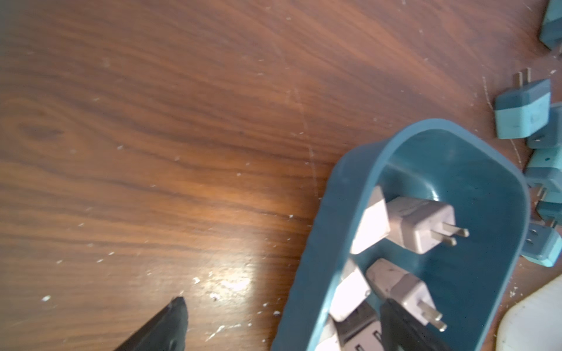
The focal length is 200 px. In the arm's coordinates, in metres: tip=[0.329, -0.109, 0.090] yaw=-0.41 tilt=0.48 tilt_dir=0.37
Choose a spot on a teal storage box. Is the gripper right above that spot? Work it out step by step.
Teal storage box: pixel (434, 162)
Spot straight below the gripper: (251, 236)
Offset right in the image ≈ 0.149 m
Offset up in the image ≈ 0.054 m
Image right, in the arm's axes = (cos(yaw), sin(yaw)) = (cos(-0.41), sin(-0.41)) = (0.917, -0.399)
Image up, in the arm's axes = (-sin(yaw), cos(yaw)) = (0.399, 0.917)
Move = offset right · image right + offset up · image up = 0.149 · (0.917, -0.399) + 0.054 · (0.399, 0.917) = (0.158, -0.010) m
Target = tip + move = (0.329, -0.109) + (0.158, -0.010) = (0.487, -0.119) m
Length of the move = √(0.158² + (-0.010)²) = 0.158 m
Lined up (within 0.02 m)? 0.158 ≥ 0.02, so no
